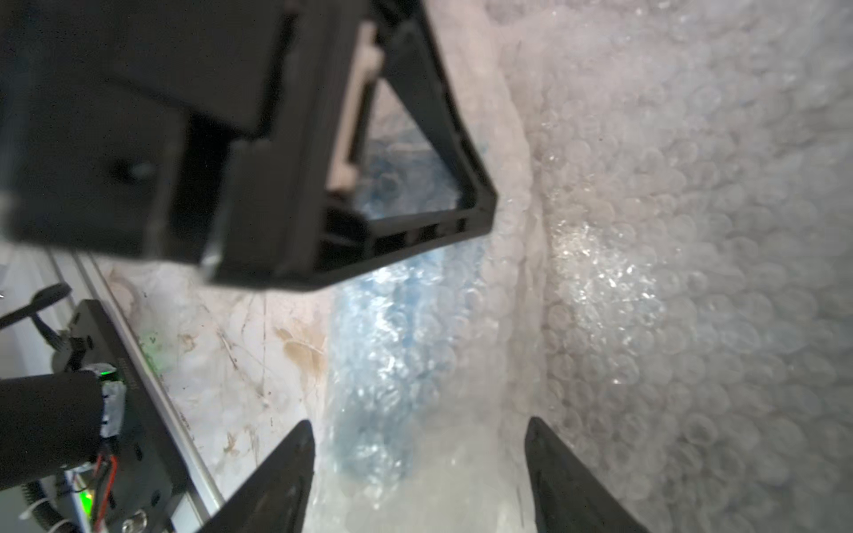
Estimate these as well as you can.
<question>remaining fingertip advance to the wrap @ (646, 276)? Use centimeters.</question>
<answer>4.2</answer>
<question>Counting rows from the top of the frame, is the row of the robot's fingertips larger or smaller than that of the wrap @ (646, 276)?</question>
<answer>Larger.</answer>
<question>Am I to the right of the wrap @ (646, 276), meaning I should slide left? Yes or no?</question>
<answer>No.</answer>
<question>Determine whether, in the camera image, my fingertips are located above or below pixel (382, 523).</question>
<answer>Above.</answer>
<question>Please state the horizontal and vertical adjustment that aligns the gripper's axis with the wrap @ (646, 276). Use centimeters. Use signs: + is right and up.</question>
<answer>[8.8, 3.2]</answer>
